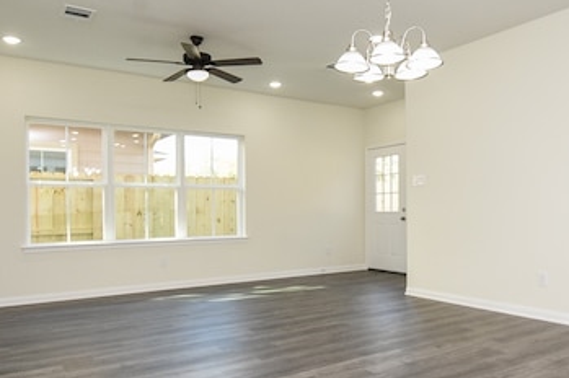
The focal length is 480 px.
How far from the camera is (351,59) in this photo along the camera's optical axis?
2.61 meters

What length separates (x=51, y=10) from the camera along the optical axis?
4.46 meters

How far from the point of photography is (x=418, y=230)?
5.74 m

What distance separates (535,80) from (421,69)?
2670 millimetres

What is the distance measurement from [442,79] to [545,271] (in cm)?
241

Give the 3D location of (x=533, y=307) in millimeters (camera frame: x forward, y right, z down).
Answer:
(4489, 2426, 1154)

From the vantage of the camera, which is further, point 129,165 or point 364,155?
point 364,155

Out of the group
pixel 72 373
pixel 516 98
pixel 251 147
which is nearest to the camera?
pixel 72 373

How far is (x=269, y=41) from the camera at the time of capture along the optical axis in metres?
5.23

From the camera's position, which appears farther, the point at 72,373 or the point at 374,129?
the point at 374,129

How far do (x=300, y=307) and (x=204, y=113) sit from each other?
10.5 feet

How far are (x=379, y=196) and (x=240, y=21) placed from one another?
14.3 feet

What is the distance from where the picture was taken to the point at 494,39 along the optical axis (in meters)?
4.99

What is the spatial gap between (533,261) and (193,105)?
186 inches

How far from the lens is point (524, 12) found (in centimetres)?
445

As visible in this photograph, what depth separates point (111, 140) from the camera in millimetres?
6323

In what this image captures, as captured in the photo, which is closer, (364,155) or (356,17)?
(356,17)

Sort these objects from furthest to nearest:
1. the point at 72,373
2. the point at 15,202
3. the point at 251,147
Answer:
the point at 251,147, the point at 15,202, the point at 72,373

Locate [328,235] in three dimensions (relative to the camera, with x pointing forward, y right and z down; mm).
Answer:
(7928, 745, 793)

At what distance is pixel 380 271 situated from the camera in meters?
7.94

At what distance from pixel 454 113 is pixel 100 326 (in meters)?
4.30

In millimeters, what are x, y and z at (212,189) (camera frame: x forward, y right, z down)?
(7030, -1039, 30)

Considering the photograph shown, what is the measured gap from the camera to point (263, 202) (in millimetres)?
7309
